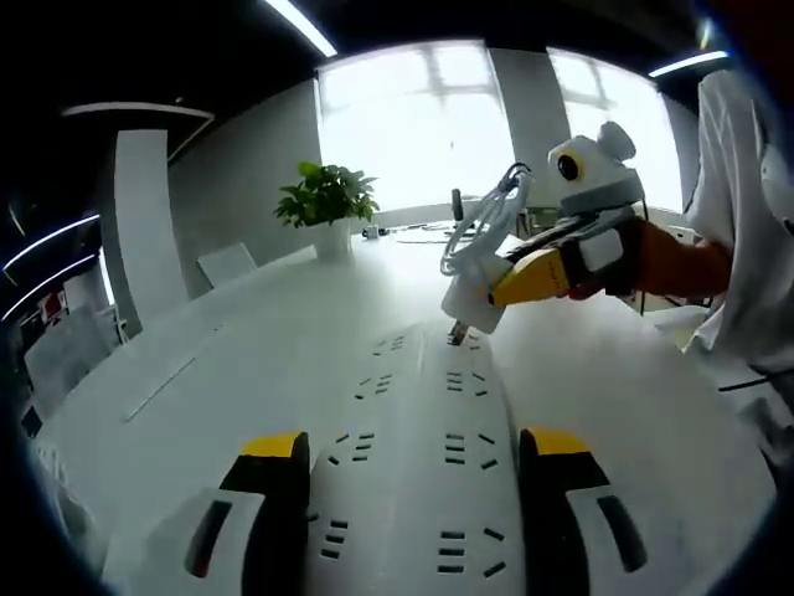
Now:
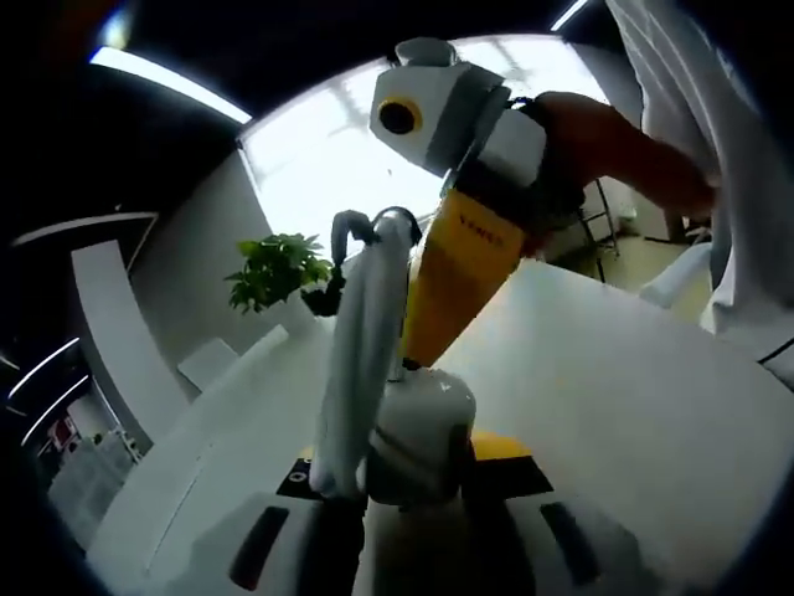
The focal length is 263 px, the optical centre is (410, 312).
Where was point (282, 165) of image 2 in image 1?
[351, 106]
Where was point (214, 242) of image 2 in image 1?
[262, 157]
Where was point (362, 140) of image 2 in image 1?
[436, 109]
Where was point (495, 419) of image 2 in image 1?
[499, 333]
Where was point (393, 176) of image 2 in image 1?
[453, 150]
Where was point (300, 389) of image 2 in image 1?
[334, 293]
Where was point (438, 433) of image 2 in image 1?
[484, 288]
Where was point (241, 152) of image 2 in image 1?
[315, 82]
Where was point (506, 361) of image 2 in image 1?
[514, 308]
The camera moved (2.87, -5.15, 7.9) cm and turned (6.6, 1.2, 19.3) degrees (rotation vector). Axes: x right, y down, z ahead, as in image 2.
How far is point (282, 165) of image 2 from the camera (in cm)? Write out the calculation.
Same point in image 1: (351, 106)
Lens distortion: too large to triangulate
Estimated depth: about 191.8 cm
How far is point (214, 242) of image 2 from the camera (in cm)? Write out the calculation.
Same point in image 1: (262, 157)
Lens distortion: too large to triangulate
Estimated depth: about 198.5 cm
